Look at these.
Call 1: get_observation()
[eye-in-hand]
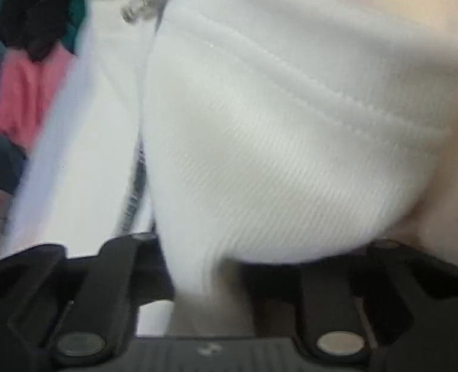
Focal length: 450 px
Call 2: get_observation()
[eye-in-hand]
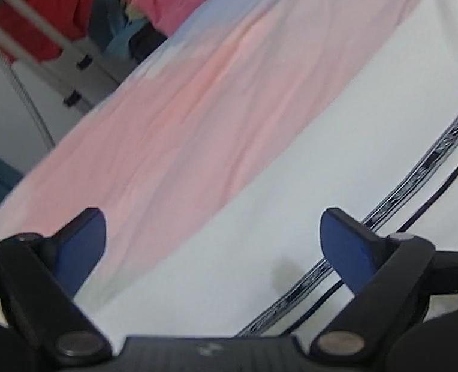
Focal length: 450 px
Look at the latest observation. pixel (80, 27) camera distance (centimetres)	125
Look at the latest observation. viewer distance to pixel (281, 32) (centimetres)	40
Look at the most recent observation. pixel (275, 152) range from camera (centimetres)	33
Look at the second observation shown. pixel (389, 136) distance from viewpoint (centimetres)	26
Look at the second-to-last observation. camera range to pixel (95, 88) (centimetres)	28
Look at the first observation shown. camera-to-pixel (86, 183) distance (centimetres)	25
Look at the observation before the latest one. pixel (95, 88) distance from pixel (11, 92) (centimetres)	100
